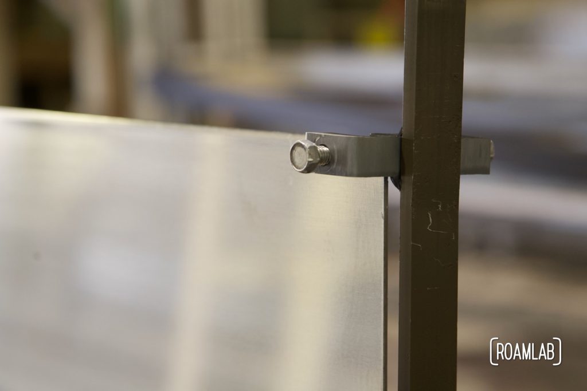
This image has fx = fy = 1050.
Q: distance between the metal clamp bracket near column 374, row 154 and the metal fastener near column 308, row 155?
2.4 cm

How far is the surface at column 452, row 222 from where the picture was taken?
39.0 cm

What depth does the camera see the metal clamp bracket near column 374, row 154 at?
38.2 cm

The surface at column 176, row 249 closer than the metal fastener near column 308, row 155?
no

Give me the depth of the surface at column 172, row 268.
45.2 cm

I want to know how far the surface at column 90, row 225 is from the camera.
47.9 cm

